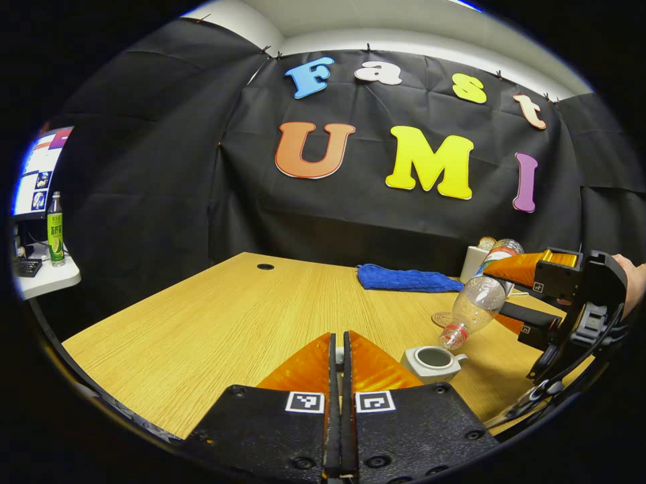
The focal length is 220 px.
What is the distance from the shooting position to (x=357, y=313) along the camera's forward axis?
1.312ft

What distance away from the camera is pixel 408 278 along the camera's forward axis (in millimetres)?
594

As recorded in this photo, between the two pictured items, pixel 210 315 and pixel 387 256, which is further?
pixel 387 256

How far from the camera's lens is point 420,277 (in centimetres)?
61.4

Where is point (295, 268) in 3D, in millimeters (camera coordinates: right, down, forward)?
(-90, 95, 675)

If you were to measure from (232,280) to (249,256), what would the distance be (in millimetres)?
271

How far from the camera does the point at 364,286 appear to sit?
0.558m

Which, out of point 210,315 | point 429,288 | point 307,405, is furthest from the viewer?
point 429,288

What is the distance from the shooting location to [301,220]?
80.1cm

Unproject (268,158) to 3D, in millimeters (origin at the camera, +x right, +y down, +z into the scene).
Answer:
(-230, -390, 814)

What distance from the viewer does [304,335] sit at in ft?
0.986

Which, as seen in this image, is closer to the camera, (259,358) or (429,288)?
(259,358)

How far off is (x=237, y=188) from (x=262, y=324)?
717mm

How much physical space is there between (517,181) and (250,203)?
1141 mm

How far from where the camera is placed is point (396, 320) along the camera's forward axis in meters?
0.378

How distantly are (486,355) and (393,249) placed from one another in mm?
562

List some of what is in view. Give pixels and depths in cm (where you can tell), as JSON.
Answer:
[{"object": "green bottle", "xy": [55, 228]}, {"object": "wooden table", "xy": [215, 323], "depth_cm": 28.7}, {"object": "white cup", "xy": [472, 263], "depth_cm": 61.6}, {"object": "coaster", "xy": [444, 318], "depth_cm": 38.0}, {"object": "open white teapot", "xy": [431, 363]}, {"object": "blue cloth", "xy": [407, 277], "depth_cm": 60.0}]

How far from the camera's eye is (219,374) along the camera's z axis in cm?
17.7
